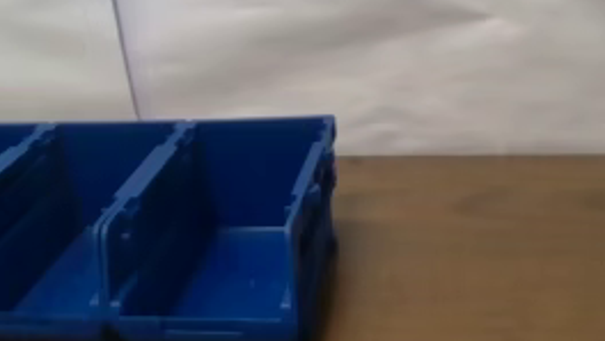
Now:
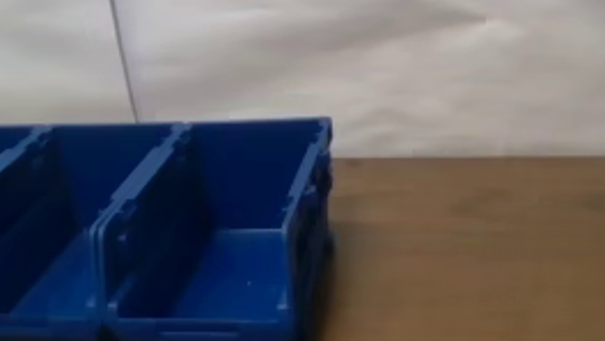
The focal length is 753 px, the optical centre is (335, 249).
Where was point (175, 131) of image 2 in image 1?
[178, 129]
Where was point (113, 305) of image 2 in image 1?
[116, 303]
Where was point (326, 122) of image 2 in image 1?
[330, 120]
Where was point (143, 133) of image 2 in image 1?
[146, 131]
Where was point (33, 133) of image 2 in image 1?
[37, 131]
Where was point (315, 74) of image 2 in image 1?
[317, 72]
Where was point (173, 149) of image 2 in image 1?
[176, 147]
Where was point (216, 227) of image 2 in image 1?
[219, 225]
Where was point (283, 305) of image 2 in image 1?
[286, 304]
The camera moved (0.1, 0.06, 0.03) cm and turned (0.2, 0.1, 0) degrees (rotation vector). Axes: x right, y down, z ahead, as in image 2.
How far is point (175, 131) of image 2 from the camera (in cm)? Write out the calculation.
In image 1: (178, 129)
Lens distortion: small
With the camera's turn undone = (178, 129) rotated by (-0.2, -0.1, 0) degrees = (177, 132)
Disparity in x = 177 - 175 = 2 px, too small to triangulate
Depth by eye ≈ 46.3 cm
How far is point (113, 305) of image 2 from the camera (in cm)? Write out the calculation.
In image 1: (116, 303)
Lens distortion: small
With the camera's turn undone = (116, 303) rotated by (-0.2, -0.1, 0) degrees = (115, 306)
Disparity in x = 115 - 113 = 2 px, too small to triangulate
Depth by eye ≈ 36.9 cm
